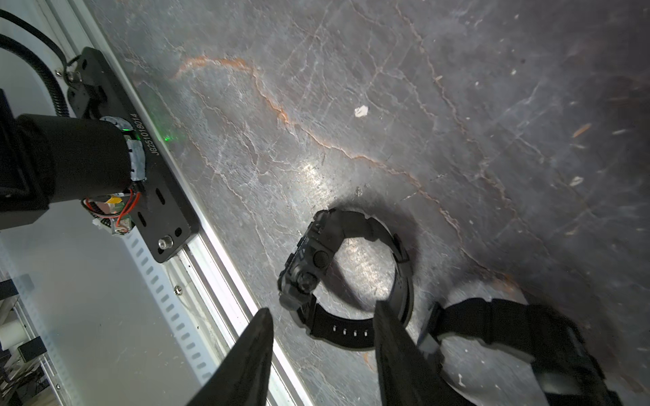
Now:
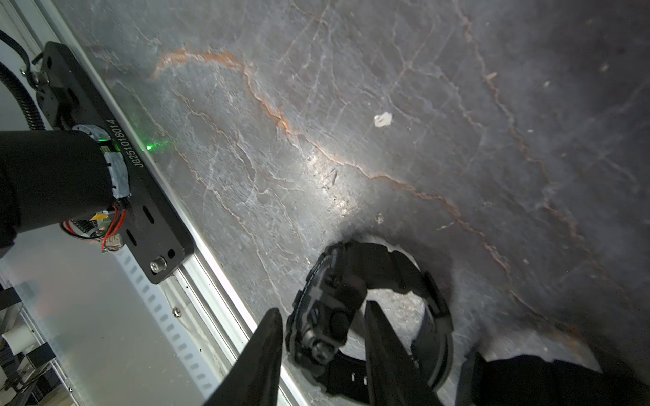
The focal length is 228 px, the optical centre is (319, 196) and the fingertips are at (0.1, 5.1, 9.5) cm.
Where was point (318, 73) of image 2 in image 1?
[312, 75]
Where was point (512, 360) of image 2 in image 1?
[461, 303]
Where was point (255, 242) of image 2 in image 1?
[255, 219]
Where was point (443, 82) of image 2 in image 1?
[405, 82]
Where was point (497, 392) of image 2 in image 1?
[446, 325]
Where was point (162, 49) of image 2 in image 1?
[185, 55]
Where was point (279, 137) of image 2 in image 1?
[279, 127]
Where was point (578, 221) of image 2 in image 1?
[505, 187]
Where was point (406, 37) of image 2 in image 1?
[377, 49]
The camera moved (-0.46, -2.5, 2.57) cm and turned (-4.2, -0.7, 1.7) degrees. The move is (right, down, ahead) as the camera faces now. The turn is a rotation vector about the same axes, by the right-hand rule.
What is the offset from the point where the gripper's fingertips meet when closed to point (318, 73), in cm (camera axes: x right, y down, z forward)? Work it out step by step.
In image 1: (312, 75)
Lens distortion: small, but non-square pixels can throw off triangulation
Estimated depth ≈ 11.5 cm
Right of the camera ≈ -0.1 cm
Down from the camera ≈ -5.8 cm
Offset = (right, down, depth) - fingertips = (-0.1, -5.8, 11.5) - (0.1, 5.1, 9.5) = (-0.2, -10.9, 2.0) cm
Between the fingers? no
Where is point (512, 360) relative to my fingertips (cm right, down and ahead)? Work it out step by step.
In image 1: (461, 303)
Lens distortion: small
Without the rotation = (461, 303) rotated by (4.2, 0.7, -1.7) degrees = (463, 280)
Parallax in y = 280 - 360 = -80 px
Pixels from centre = 280 - 196 = 84 px
Depth = (focal length * move down - pixels from centre * move ahead) / parallax = (228 * (-2.5) - 84 * 2.57) / (-80) = (-570 - 215.88) / (-80) = -785.88 / (-80) = 9.8 cm
Right of the camera ≈ 8.3 cm
Down from the camera ≈ 6.6 cm
Offset = (right, down, depth) - fingertips = (8.3, 6.6, 9.8) - (0.1, 5.1, 9.5) = (8.2, 1.5, 0.3) cm
Between the fingers? no
